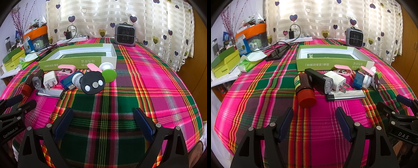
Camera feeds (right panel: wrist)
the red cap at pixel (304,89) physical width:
2.5 cm
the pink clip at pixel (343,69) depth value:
18.2 cm
